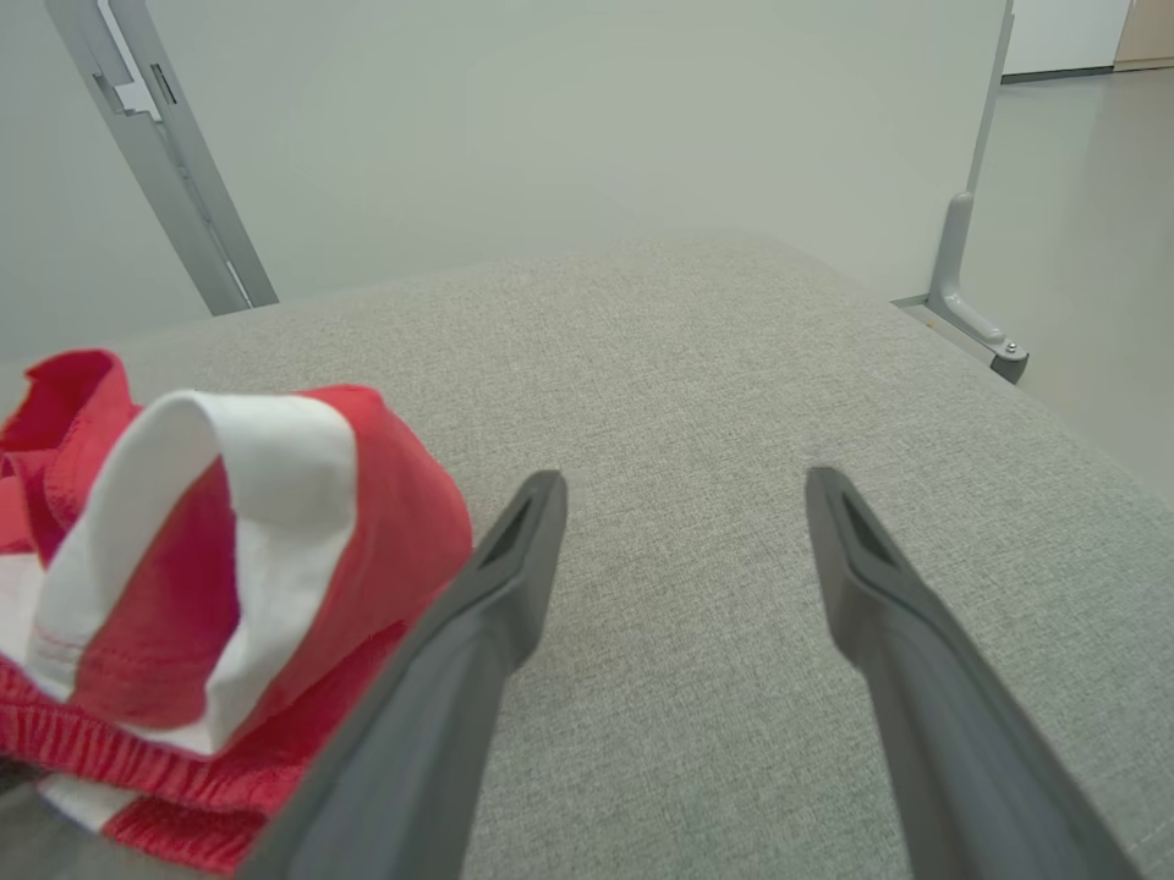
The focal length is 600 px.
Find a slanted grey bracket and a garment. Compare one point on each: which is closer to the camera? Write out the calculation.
Slanted grey bracket: pixel (160, 142), depth ≈ 58.1 cm
Garment: pixel (177, 686), depth ≈ 13.1 cm
Depths: 13.1 < 58.1
Closer: garment
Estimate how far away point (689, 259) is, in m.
0.446
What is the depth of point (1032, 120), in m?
2.279
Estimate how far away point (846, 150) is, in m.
0.822
